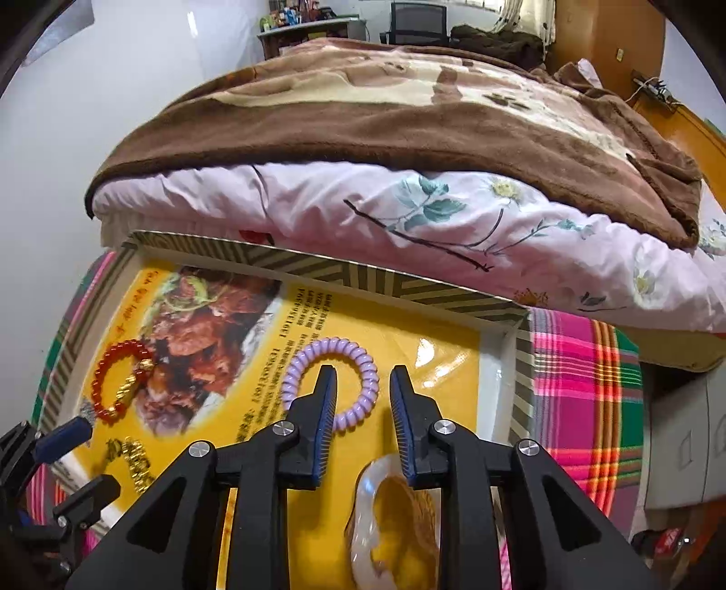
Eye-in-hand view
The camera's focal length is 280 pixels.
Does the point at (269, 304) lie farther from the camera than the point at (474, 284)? no
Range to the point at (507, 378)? 5.3 inches
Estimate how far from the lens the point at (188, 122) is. 17.1 inches
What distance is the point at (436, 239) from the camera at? 12.1 inches
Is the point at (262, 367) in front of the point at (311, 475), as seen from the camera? no
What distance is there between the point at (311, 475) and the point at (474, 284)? 12.1 inches
